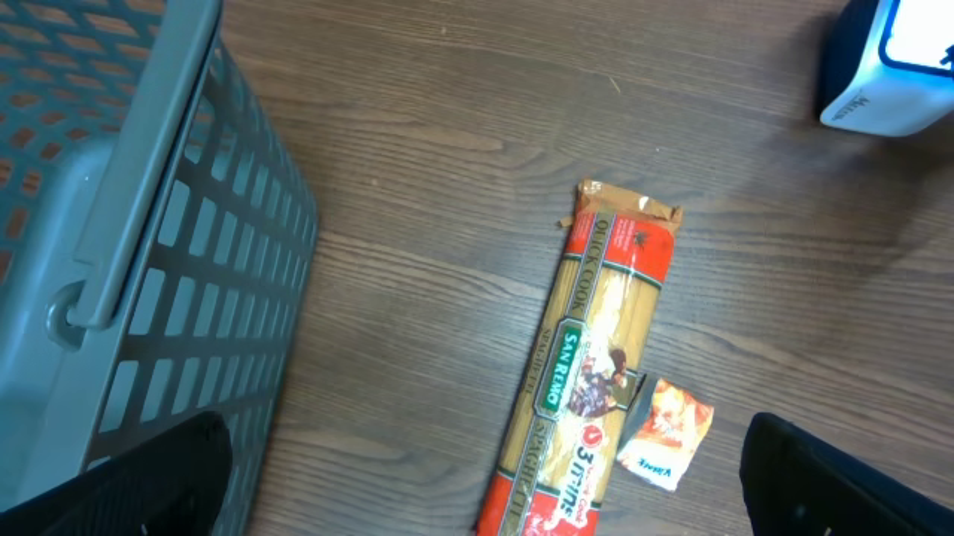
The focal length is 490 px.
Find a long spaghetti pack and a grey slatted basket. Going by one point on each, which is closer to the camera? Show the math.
Long spaghetti pack: at (577, 389), depth ≈ 37.1 cm
Grey slatted basket: at (160, 210), depth ≈ 16.2 cm
Depths: 16.2 < 37.1
Closer: grey slatted basket
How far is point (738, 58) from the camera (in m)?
0.46
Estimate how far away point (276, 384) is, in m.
0.37
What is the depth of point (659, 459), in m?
0.37
